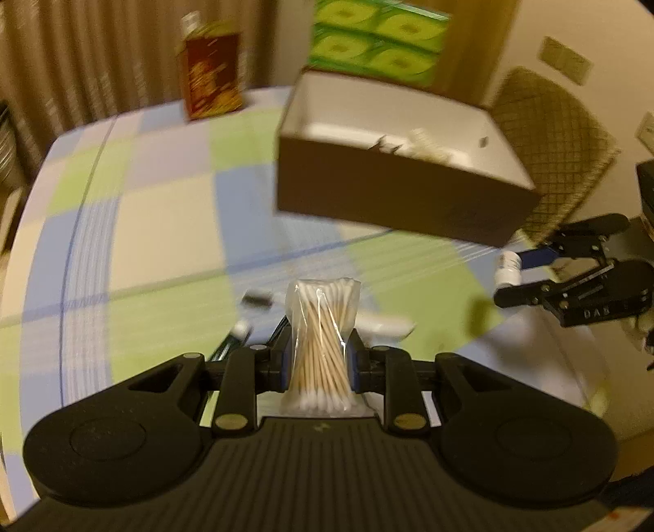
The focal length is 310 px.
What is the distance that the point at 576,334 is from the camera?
32.8 cm

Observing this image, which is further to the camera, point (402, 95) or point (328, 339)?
point (402, 95)

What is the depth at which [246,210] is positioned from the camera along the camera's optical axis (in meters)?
0.386

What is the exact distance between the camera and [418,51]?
0.462 m

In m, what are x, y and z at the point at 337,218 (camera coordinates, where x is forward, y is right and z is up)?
(0.388, 0.020, 0.056)

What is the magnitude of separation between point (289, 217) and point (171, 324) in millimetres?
195

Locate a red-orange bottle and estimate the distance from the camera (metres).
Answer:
[211,78], 0.441 metres

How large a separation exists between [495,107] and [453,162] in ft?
1.624

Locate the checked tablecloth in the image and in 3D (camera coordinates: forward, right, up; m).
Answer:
[164, 229], at (0.350, -0.200, 0.041)

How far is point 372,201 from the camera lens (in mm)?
359

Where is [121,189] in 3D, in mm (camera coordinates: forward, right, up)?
(380, -302, 110)

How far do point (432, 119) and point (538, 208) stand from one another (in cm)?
49.1

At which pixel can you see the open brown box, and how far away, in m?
(405, 205), 0.359 m

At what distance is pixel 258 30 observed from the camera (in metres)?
1.096

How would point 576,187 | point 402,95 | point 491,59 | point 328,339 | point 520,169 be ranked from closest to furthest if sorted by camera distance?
point 328,339 < point 520,169 < point 402,95 < point 576,187 < point 491,59

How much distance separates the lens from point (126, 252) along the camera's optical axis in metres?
0.322

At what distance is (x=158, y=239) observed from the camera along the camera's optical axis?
0.340 m

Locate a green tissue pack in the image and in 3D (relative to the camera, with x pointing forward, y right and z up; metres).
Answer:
(376, 41), at (0.481, 0.108, 0.435)

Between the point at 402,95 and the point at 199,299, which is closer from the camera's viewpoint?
the point at 199,299

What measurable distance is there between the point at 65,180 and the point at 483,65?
118.5cm

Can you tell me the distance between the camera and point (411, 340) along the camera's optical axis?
12.15 inches
